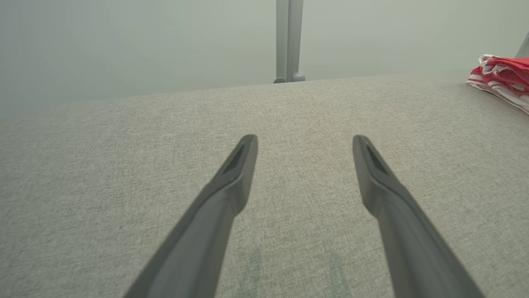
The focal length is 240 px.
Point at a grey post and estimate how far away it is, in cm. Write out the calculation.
Position in the image: (289, 20)
Opposite edges: (276, 22), (302, 22)
Size in pixels = 302 − 276 = 26 px
Actual size ≈ 6.7 cm
Distance from the camera = focal length × actual size / size in pixels = 240 × 6.7 / 26 = 61.8 cm
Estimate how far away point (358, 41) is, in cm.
68.6
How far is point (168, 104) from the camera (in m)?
0.27
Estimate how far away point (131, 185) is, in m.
0.17
